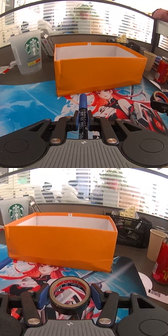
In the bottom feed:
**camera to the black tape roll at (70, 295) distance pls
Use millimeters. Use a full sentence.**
From the viewpoint of this photo, the black tape roll at (70, 295) is 216 millimeters away.

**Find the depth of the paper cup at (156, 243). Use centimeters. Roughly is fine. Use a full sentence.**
From the lens, the paper cup at (156, 243) is about 34 centimeters away.

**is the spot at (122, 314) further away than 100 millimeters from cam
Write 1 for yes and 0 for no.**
1

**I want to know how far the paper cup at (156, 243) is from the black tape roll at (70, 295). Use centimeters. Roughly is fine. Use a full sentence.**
The segment joining the paper cup at (156, 243) and the black tape roll at (70, 295) has a length of 31 centimeters.

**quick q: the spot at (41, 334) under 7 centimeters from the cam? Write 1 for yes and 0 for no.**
1

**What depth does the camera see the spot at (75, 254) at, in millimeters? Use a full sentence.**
From the lens, the spot at (75, 254) is about 274 millimeters away.

